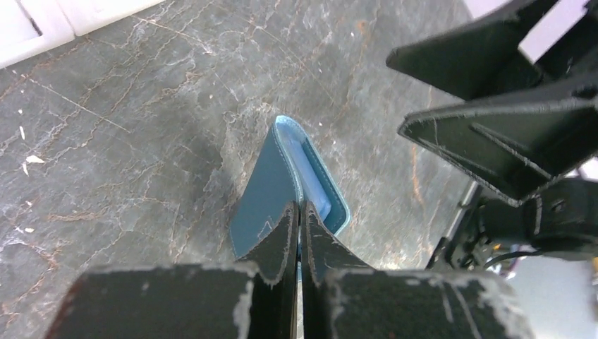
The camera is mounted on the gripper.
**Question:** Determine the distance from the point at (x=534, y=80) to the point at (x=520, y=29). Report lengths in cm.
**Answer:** ~3.9 cm

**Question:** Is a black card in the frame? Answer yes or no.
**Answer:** No

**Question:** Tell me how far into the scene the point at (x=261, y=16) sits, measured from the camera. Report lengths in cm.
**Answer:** ~28.5 cm

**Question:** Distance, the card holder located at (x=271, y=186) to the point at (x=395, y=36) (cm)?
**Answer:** ~31.2 cm

